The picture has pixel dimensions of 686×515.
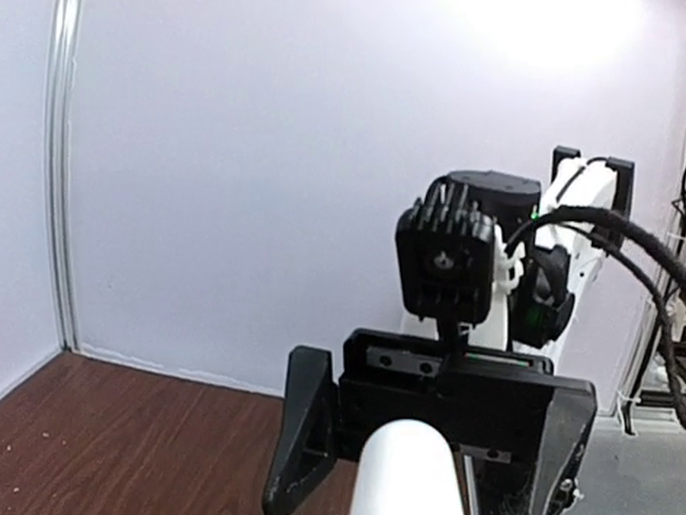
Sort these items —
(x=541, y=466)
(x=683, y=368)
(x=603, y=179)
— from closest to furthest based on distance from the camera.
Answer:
(x=541, y=466) < (x=603, y=179) < (x=683, y=368)

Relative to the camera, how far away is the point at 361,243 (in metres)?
0.721

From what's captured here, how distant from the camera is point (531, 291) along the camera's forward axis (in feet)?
1.001

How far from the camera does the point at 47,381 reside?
691mm

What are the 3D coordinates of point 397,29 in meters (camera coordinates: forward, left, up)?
(0.636, -0.070, 0.320)

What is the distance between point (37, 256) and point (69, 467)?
397mm

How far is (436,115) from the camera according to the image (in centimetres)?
65.7

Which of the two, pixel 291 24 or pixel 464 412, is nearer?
pixel 464 412

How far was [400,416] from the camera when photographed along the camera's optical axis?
22.4cm

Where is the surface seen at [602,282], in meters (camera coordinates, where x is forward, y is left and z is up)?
(0.678, -0.397, -0.036)

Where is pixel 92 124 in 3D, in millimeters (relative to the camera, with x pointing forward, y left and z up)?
(744, 429, 227)

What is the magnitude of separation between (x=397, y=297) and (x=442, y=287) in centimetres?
55.1

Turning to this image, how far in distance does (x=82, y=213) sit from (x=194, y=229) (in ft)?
0.757

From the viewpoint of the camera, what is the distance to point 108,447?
1.868ft

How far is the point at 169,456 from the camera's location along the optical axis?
1.886ft

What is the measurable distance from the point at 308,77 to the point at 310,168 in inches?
5.18

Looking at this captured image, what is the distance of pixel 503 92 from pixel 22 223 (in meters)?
0.781

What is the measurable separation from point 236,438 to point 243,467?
0.062 meters

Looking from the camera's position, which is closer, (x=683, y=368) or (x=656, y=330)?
(x=656, y=330)

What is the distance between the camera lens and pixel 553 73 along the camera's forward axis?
613 mm

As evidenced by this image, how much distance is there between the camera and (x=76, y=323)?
848mm

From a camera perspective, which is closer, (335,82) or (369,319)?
(335,82)

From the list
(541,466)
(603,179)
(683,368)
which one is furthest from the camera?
(683,368)
